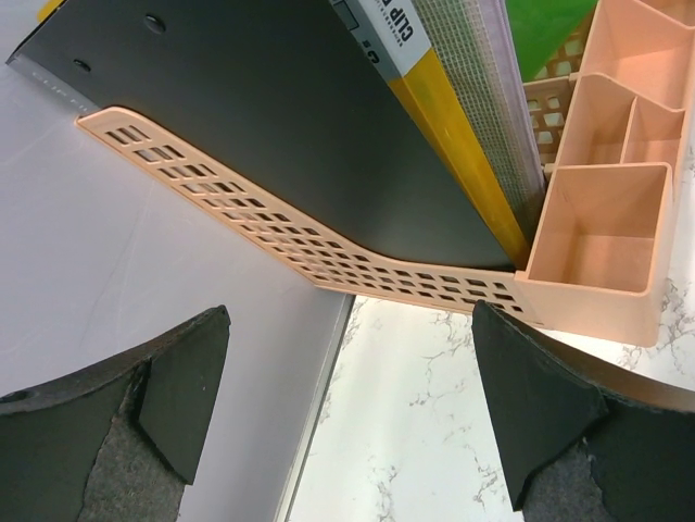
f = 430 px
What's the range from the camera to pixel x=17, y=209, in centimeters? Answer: 27.1 cm
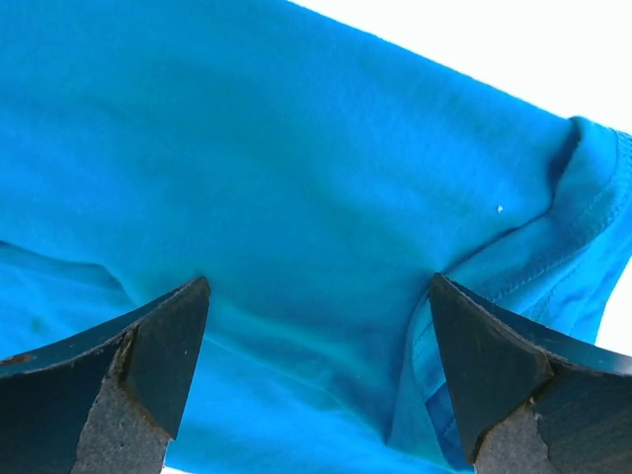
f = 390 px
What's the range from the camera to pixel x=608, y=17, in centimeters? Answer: 11.9 cm
